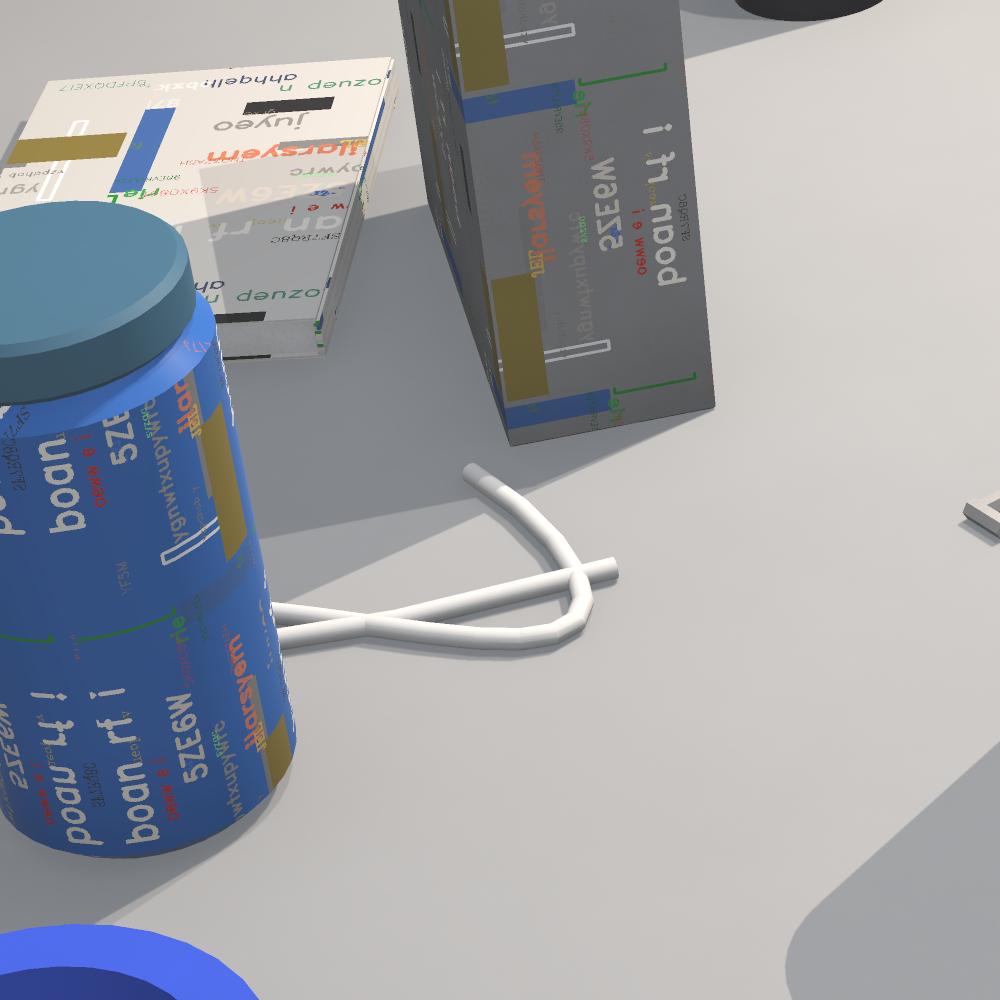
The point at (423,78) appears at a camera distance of 86.7 cm.
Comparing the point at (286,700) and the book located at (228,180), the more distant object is the book located at (228,180).
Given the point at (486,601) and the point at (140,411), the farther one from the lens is the point at (486,601).
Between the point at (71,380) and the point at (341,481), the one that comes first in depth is the point at (71,380).
